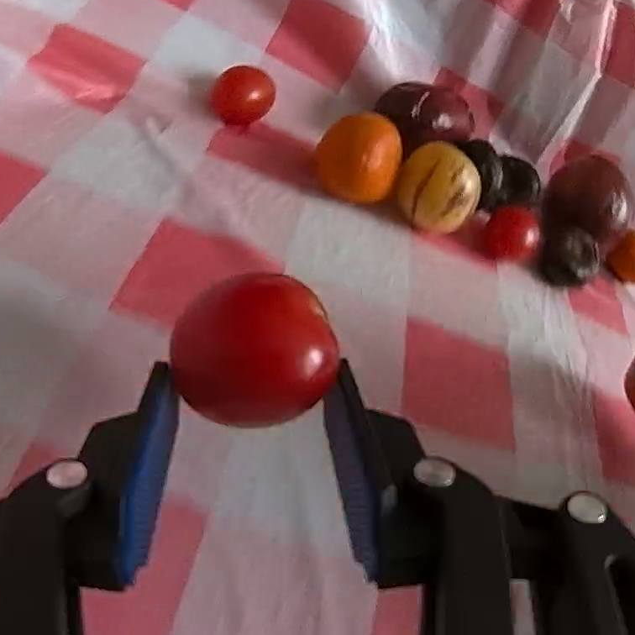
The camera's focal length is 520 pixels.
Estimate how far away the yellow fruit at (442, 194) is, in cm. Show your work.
True size ~ 4.3 cm
Edge pixels: (406, 158), (467, 219)
Size in pixels = sqrt((467 - 406)**2 + (219 - 158)**2) = 86 px
Depth = focal length * true size / size in pixels = 520 * 4.3 / 86 = 26.0 cm
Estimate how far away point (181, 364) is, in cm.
10.9
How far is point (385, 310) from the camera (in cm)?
21.5
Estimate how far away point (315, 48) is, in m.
0.317
